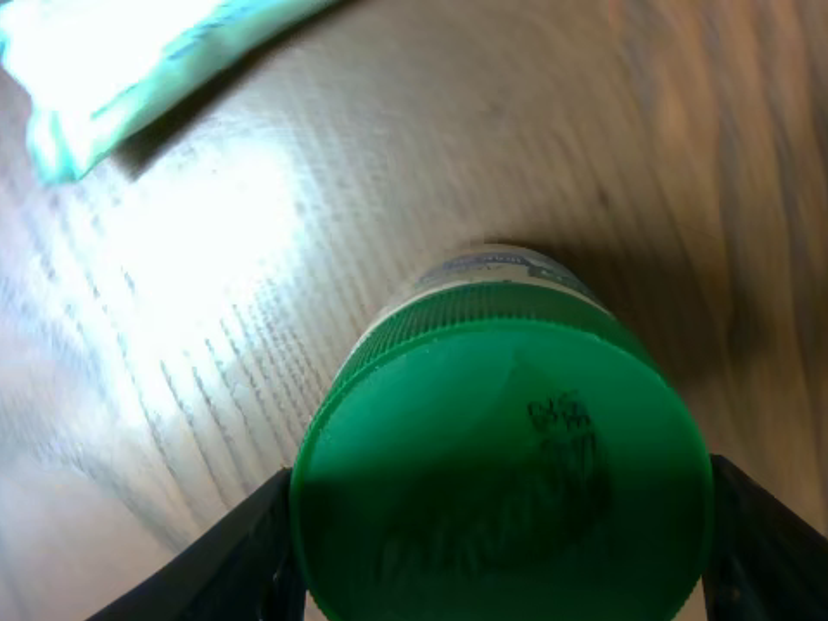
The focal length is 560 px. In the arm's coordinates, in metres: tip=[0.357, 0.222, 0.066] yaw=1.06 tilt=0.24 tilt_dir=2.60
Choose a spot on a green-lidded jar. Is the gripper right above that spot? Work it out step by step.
Green-lidded jar: at (503, 483)
Going straight down, the gripper lands at: (491, 514)
Offset right in the image ~ 0.002 m
Offset up in the image ~ 0.011 m
Image right, in the arm's axes = (cos(yaw), sin(yaw)) = (cos(1.06), sin(1.06)) = (0.489, 0.872)
Image up, in the arm's axes = (-sin(yaw), cos(yaw)) = (-0.872, 0.489)
Move = offset right * image right + offset up * image up = 0.002 * (0.489, 0.872) + 0.011 * (-0.872, 0.489) = (-0.009, 0.007) m
New position = tip + move = (0.357, 0.222) + (-0.009, 0.007) = (0.348, 0.229) m
Distance to move = sqrt((-0.009)**2 + 0.007**2) = 0.011 m
Lined up (within 0.02 m)? 0.011 < 0.02, so yes
